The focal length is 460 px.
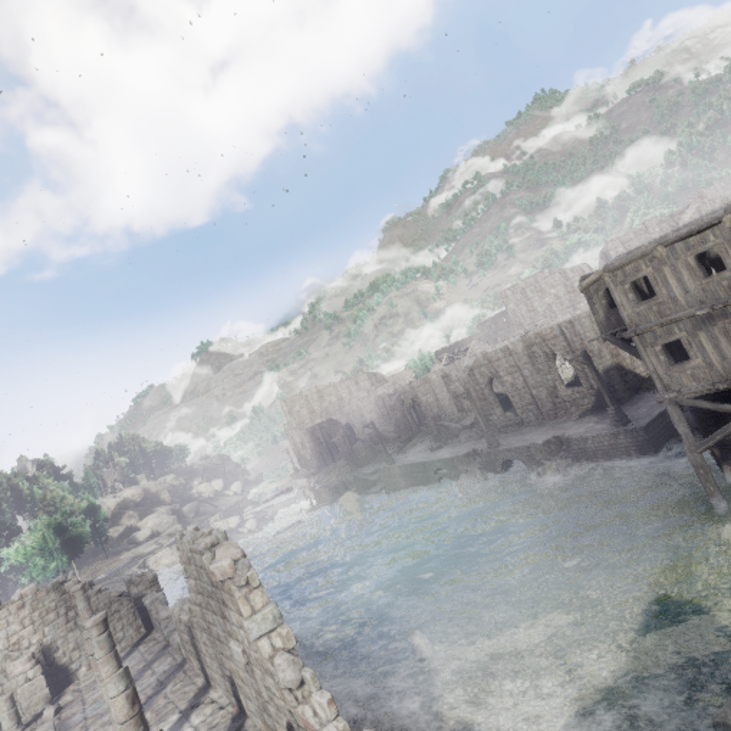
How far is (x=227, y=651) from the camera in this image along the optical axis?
12128 millimetres

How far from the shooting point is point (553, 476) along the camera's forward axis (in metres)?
29.9

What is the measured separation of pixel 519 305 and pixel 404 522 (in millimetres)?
35523

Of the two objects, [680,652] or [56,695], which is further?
[56,695]

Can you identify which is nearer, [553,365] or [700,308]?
[700,308]

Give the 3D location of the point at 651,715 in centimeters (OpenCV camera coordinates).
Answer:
(673, 831, 1214)

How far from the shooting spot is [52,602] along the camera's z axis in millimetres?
21511

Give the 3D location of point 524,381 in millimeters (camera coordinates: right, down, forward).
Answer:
(12708, 1192, 38572)

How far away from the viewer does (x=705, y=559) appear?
56.4 feet

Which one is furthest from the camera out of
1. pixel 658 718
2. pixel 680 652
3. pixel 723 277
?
pixel 723 277

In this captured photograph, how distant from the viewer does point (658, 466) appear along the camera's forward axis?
82.5 ft

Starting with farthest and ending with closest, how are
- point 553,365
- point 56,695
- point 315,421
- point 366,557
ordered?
point 315,421
point 553,365
point 366,557
point 56,695

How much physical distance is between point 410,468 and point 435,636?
25.4m

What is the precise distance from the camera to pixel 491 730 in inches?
522

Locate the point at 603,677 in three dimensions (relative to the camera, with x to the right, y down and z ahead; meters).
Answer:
(6.53, 8.62, 13.97)

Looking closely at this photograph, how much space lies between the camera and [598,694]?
13435 millimetres

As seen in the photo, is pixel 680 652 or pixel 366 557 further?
pixel 366 557

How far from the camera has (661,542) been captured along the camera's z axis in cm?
1926

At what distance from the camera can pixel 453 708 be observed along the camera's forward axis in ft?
48.1

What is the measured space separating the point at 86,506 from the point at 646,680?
263ft

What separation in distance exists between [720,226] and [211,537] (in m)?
19.3

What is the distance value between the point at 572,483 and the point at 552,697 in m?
16.0

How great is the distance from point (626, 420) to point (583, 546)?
9.97 metres
